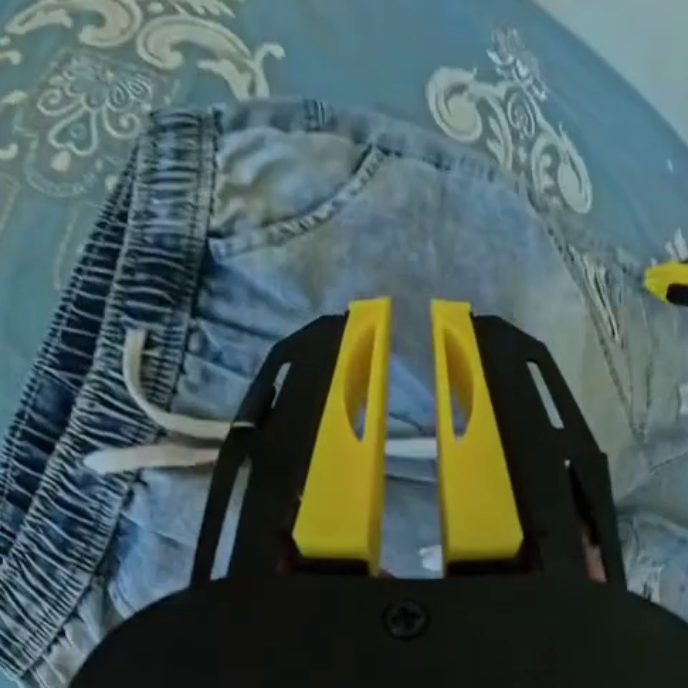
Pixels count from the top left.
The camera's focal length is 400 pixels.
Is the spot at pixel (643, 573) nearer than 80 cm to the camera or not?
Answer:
yes
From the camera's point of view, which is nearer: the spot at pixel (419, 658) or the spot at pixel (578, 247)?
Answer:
The spot at pixel (419, 658).
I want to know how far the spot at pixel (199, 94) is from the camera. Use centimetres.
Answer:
It's roughly 26.3 cm from the lens.
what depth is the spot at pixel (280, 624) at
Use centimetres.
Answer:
5.0 cm or so.
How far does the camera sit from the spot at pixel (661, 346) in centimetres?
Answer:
The camera is 43.5 cm from the spot at pixel (661, 346).
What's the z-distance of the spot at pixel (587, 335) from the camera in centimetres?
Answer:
That's 35.3 cm.
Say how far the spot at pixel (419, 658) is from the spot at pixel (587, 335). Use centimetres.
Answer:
About 39.1 cm.
